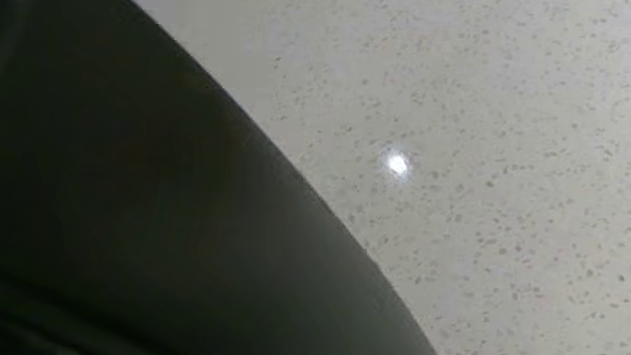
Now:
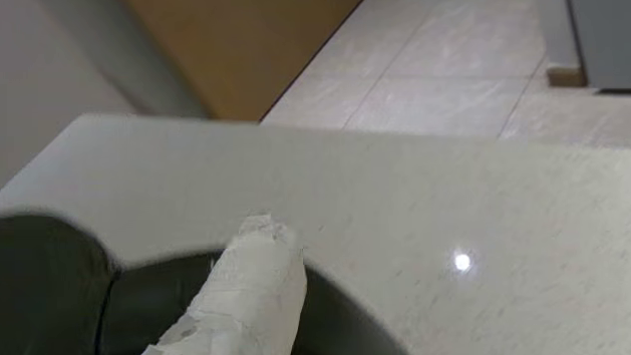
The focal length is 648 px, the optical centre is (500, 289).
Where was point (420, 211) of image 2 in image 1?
[375, 51]
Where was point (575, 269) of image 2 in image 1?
[589, 130]
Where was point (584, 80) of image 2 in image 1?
out of view
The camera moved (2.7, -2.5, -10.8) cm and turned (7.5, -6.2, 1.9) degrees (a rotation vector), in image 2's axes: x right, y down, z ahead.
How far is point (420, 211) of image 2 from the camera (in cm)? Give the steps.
Match in image 1: (375, 51)
Lens distortion: small
With the camera's turn undone = (375, 51) rotated by (-7.5, 6.2, -1.9) degrees = (444, 149)
Disparity in y = 149 - 211 = -62 px
Pixels from centre = 149 - 289 = -140 px
Depth = (focal length * move down - pixels from centre * move ahead) / disparity = (648 * (-2.5) - (-140) * (-10.8)) / (-62) = (-1620 - 1512) / (-62) = -3132 / (-62) = 50.5 cm
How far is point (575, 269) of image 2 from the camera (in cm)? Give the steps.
Match in image 1: (589, 130)
Lens distortion: small
With the camera's turn undone = (589, 130) rotated by (-7.5, 6.2, -1.9) degrees = (655, 211)
Disparity in x = 655 - 575 = 80 px
Pixels from centre = 655 - 500 = 155 px
Depth = (focal length * move right - pixels from centre * move ahead) / disparity = (648 * 2.7 - 155 * (-10.8)) / 80 = (1749.6 - (-1674)) / 80 = 3423.6 / 80 = 42.8 cm
